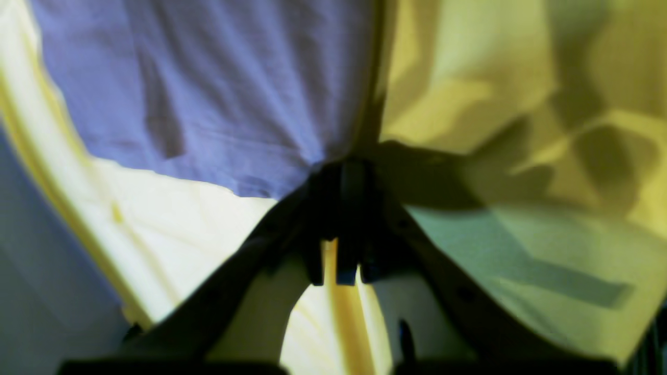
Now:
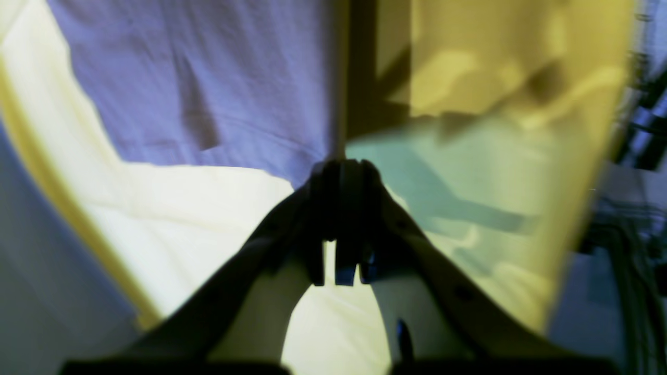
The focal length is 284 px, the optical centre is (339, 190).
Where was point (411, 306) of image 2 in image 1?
on the gripper
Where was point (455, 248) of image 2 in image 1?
hidden
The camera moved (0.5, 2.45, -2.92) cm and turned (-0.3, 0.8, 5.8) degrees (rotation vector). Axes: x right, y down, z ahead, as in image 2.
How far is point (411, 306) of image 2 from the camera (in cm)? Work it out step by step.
In image 1: it moves with the camera, so can't triangulate
Estimated depth ≈ 7.2 cm
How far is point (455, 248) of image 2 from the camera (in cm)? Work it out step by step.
In image 1: hidden, so can't triangulate
Estimated depth ≈ 18.1 cm
